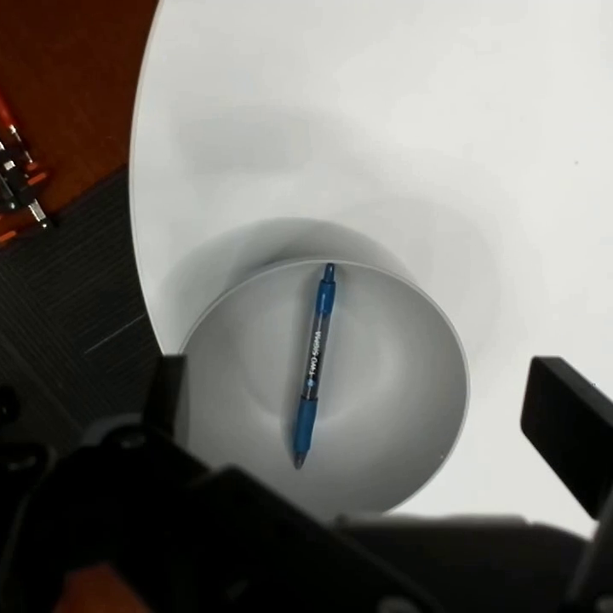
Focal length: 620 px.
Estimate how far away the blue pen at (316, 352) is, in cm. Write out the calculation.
Real span ≈ 13.8 cm
Endpoints: (297, 468), (331, 263)
Span in the image = √((331 - 297)² + (468 - 263)²) = 208 px
Depth = focal length × real span / span in the image = 620 × 13.8 / 208 = 41.1 cm
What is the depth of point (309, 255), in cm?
39.1
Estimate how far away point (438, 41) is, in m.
0.352
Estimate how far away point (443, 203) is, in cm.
38.3
